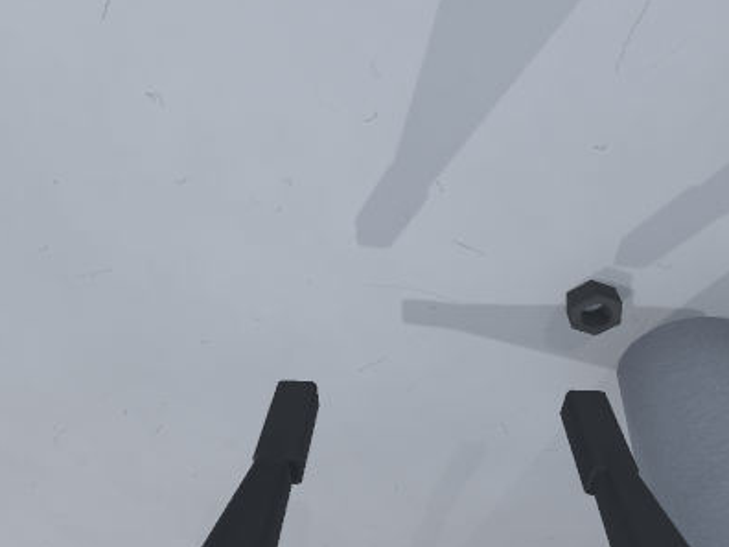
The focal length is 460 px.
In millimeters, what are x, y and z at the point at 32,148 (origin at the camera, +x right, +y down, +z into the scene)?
(-101, -39, 150)

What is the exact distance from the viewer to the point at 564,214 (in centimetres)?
13.6

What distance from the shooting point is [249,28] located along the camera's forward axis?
11.8cm

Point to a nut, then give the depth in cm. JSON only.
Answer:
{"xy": [593, 315], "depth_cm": 15.5}

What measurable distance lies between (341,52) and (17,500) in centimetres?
33.8

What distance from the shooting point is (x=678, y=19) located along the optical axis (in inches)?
3.98

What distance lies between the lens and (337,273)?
16.3 centimetres

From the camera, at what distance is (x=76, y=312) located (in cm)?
19.3

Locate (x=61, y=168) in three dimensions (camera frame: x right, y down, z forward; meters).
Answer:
(-0.094, -0.033, 0.153)

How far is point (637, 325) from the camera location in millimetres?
158

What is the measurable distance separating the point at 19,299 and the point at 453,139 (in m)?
0.18

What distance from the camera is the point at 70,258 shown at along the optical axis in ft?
0.58

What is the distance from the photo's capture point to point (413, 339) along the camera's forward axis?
0.583ft

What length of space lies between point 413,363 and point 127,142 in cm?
12.5

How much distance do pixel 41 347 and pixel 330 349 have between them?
12.5cm
